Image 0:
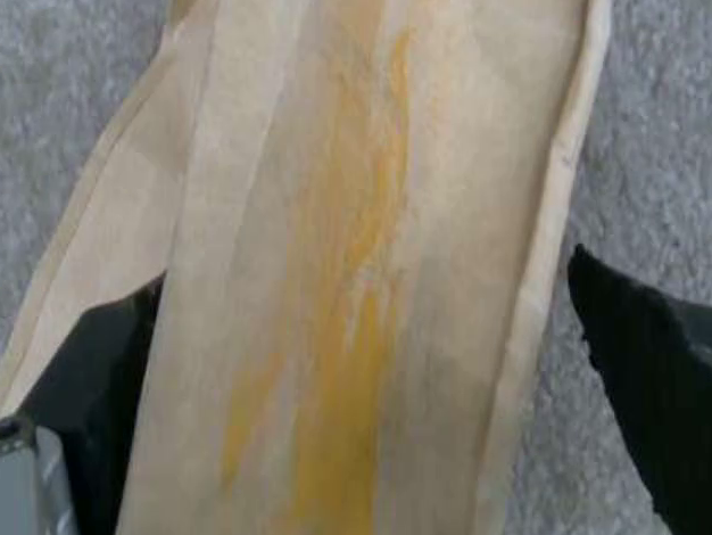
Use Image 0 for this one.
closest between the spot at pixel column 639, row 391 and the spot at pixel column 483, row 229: the spot at pixel column 639, row 391
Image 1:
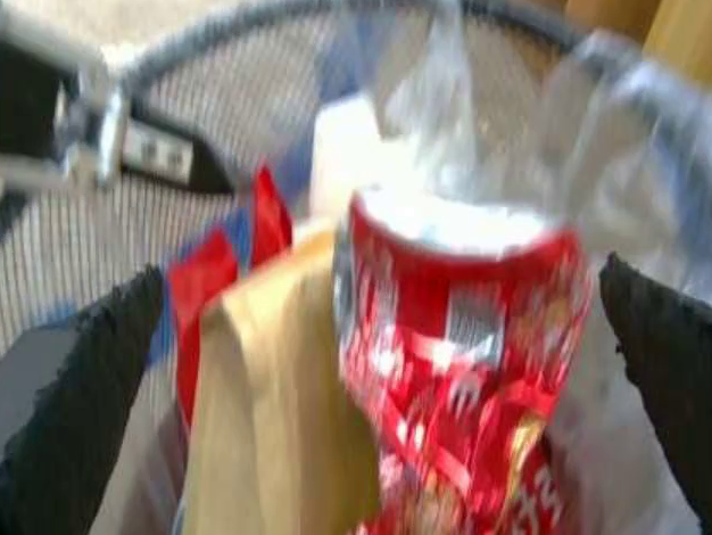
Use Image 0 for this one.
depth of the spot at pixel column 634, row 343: 112 mm
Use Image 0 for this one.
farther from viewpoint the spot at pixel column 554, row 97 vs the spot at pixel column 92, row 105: the spot at pixel column 92, row 105
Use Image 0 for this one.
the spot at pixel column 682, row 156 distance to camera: 167 mm
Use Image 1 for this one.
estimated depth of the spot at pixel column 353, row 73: 240 mm
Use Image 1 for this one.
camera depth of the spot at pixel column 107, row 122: 202 mm
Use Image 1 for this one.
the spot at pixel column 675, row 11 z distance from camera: 834 mm
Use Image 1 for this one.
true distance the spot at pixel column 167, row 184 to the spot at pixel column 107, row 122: 36 mm
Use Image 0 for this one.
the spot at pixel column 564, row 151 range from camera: 135 mm
